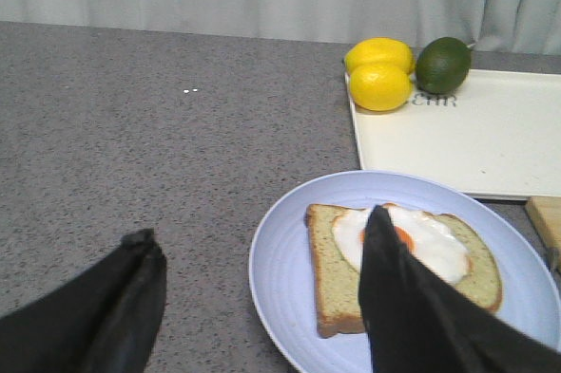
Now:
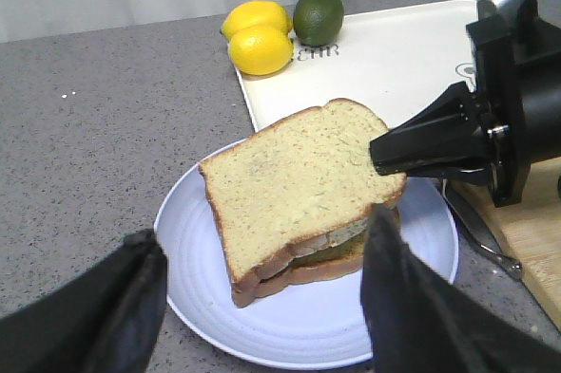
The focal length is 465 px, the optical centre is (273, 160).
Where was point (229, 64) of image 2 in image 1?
[343, 93]
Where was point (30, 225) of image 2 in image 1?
[139, 204]
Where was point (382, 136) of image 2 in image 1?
moved
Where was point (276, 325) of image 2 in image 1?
[354, 366]
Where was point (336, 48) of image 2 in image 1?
[453, 100]
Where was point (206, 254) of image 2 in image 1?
[296, 275]
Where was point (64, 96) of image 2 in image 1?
[186, 91]
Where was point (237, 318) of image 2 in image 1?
[317, 347]
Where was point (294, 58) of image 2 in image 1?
[409, 100]
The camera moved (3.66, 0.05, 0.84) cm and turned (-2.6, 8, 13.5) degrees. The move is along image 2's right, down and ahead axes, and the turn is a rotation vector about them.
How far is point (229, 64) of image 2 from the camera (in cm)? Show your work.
Match in image 1: (343, 93)
Lens distortion: small
Corrected for the turn = (343, 93) rotated by (2.6, -8, -13.5) degrees = (258, 65)
Parallax in x = 258 − 229 = 29 px
Pixels from centre = 258 − 273 = -15 px
Depth = (focal length × move right − pixels from centre × move ahead) / parallax = (465 × 3.66 − (-15) × 0.84) / 29 = (1701.9 − (-12.6)) / 29 = 1714.5 / 29 = 59.1 cm
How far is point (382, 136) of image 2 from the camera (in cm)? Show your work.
Match in image 1: it moved, so can't triangulate
Estimated depth ≈ 32.6 cm
